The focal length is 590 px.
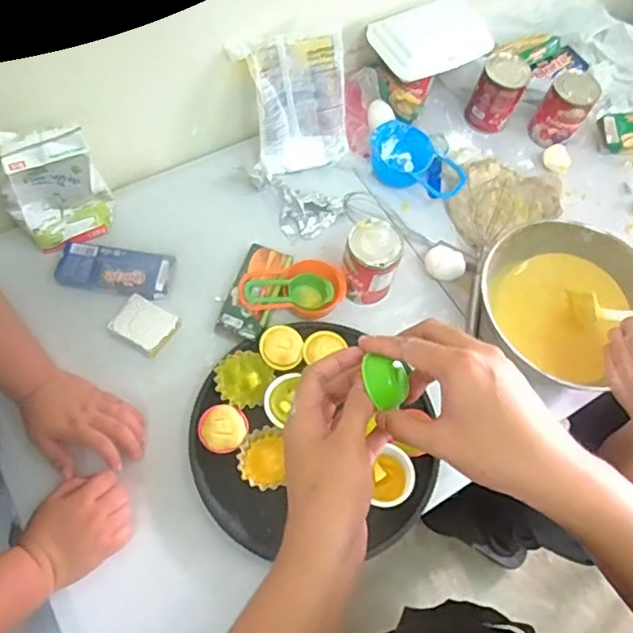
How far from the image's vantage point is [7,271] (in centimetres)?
72.8

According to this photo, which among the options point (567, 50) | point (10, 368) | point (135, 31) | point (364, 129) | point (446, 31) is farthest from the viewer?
point (567, 50)

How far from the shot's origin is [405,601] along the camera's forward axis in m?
1.202

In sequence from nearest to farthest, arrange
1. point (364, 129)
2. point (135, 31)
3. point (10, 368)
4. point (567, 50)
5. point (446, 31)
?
point (10, 368), point (135, 31), point (446, 31), point (364, 129), point (567, 50)

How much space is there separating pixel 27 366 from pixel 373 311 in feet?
1.387

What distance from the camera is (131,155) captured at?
30.80 inches

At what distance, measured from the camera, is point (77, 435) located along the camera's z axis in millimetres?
639

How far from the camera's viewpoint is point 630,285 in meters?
0.744

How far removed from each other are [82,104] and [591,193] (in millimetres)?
719

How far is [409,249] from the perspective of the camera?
0.816 m

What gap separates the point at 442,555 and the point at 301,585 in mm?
1023

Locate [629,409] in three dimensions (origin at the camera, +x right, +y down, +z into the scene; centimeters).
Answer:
(33.7, 10.0, 63.5)

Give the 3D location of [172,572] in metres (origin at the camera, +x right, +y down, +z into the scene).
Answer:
(-0.153, 0.271, 0.623)

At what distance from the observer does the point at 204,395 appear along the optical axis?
0.687 meters

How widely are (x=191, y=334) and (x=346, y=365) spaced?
0.375 m

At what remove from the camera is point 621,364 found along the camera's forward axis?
24.40 inches

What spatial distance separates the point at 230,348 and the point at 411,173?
0.355 meters

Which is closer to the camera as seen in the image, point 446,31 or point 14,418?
point 14,418

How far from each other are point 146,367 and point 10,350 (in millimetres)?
158

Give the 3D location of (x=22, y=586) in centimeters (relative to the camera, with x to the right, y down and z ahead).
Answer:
(-27.6, 25.3, 55.3)

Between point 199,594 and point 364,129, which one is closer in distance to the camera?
point 199,594

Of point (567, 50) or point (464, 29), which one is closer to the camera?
point (464, 29)

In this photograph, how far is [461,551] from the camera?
4.030 feet
